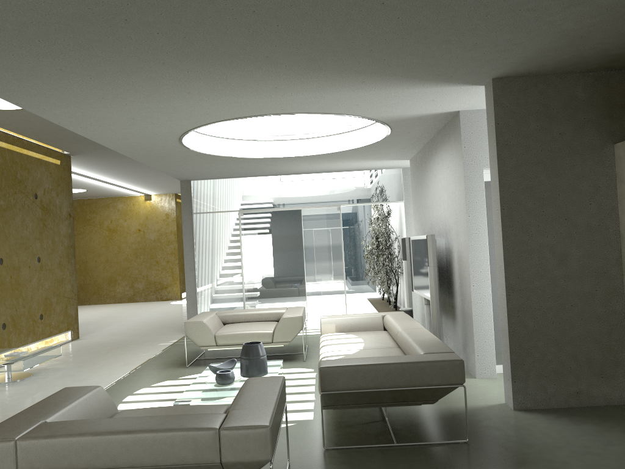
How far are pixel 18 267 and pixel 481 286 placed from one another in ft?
21.3

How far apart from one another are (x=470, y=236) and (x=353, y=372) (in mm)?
2334

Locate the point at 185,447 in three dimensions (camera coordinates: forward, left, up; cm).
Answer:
(257, 60, -101)

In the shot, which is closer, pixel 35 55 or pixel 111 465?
pixel 111 465

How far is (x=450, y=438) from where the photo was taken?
151 inches

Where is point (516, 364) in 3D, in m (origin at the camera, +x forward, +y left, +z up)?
(4.38, -1.65, -1.05)

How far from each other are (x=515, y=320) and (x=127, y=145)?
4.55 m

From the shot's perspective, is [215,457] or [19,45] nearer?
[215,457]

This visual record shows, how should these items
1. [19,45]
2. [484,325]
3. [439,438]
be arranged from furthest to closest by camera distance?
1. [484,325]
2. [439,438]
3. [19,45]

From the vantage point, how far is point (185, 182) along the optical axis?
31.2ft

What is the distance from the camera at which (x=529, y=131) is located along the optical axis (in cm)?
442

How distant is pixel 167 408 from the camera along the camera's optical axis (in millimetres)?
3468

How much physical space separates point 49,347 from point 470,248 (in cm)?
540

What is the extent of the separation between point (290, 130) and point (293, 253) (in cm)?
280

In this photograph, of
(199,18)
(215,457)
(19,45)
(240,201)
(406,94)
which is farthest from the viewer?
(240,201)

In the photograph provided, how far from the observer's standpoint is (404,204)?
372 inches

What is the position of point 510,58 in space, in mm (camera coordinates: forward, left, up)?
(3950, -1445, 1285)

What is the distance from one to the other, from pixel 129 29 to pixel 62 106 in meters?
1.81

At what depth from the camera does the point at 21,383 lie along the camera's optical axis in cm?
635

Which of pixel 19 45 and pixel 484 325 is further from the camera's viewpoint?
pixel 484 325

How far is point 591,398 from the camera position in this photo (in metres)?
4.36

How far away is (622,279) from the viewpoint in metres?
4.38

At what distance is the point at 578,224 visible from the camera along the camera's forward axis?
173 inches
